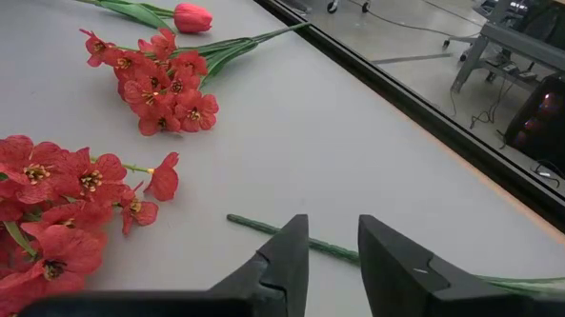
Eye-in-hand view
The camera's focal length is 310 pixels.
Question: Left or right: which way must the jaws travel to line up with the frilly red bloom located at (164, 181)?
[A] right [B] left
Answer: [B] left

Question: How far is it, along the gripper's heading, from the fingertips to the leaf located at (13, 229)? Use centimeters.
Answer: 2.0 centimeters

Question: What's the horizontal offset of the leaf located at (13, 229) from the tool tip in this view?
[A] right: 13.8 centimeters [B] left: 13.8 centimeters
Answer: [B] left: 13.8 centimeters

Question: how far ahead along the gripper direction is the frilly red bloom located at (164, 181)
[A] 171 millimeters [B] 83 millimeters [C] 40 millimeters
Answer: [B] 83 millimeters

